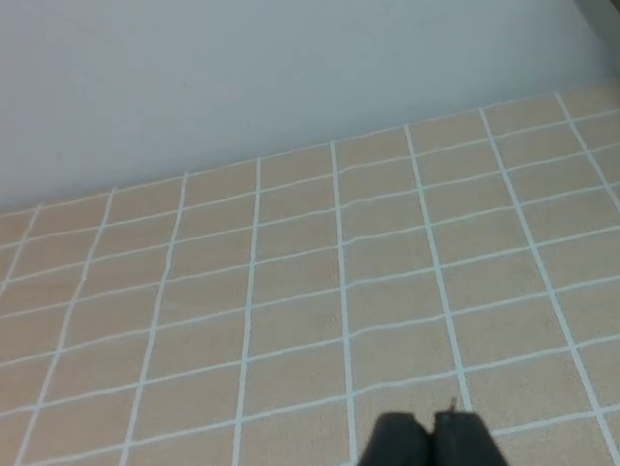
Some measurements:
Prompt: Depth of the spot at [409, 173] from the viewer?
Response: ~21 inches

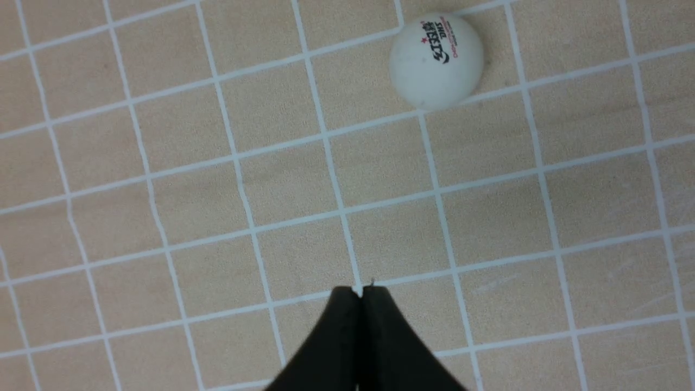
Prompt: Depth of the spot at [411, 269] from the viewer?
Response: ~9 inches

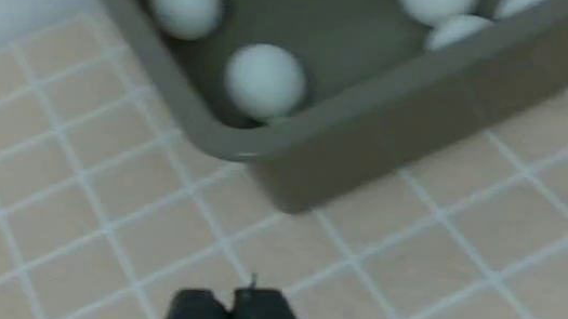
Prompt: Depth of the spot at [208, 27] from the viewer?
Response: ~21 inches

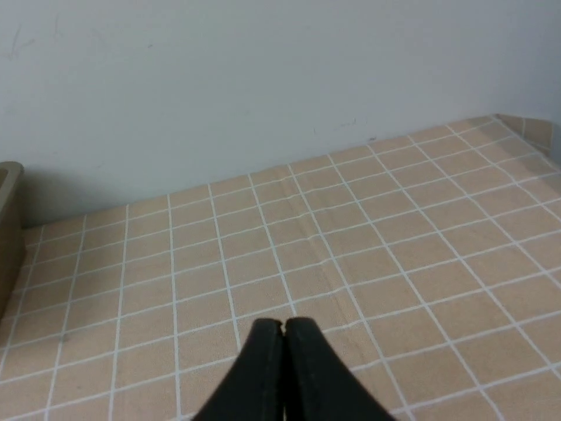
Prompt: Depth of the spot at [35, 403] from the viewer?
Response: ~15 inches

